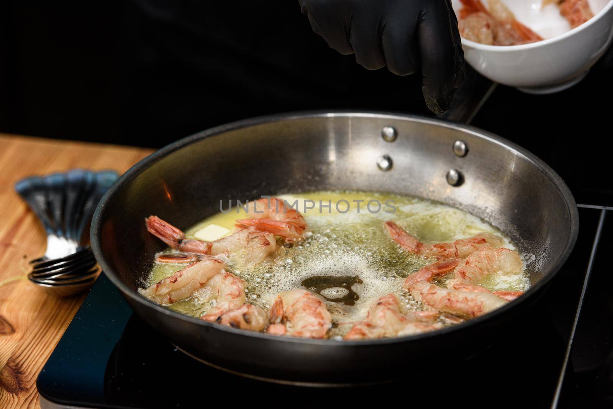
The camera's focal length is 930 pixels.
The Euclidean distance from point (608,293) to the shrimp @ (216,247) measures 8.4 inches.
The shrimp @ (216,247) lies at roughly 20.7 inches from the camera.
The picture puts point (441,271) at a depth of 19.5 inches.
